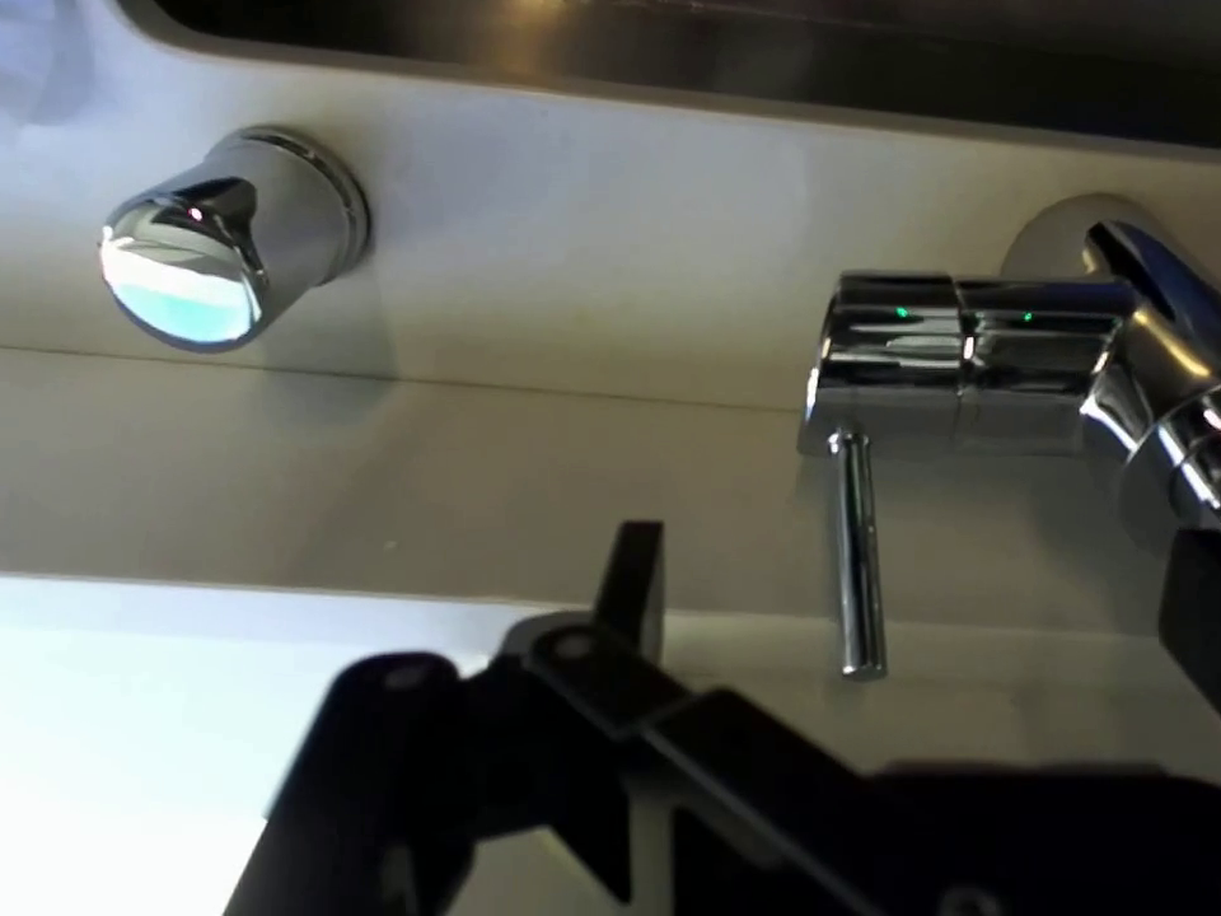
- grip width for the chrome knob seen at <242, 233>: 4.3 centimetres
- length of the chrome knob seen at <242, 233>: 7.1 centimetres
- the chrome knob seen at <242, 233> depth value: 22.7 centimetres
